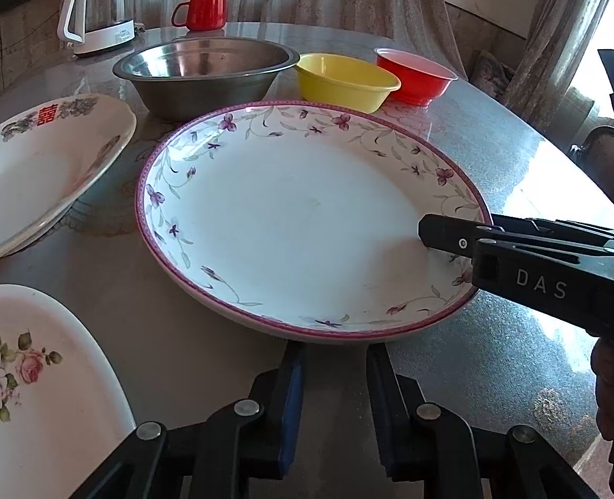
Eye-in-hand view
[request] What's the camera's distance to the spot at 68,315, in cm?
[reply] Somewhere near 9.3 cm.
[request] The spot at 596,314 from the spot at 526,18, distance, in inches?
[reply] Best guess: 123.5 in.
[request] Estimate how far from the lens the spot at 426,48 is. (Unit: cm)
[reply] Close to 159.3 cm.
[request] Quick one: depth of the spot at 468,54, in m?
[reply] Depth: 2.109 m.
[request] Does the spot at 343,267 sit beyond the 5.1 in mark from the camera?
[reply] Yes
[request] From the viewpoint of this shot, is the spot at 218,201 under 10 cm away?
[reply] No
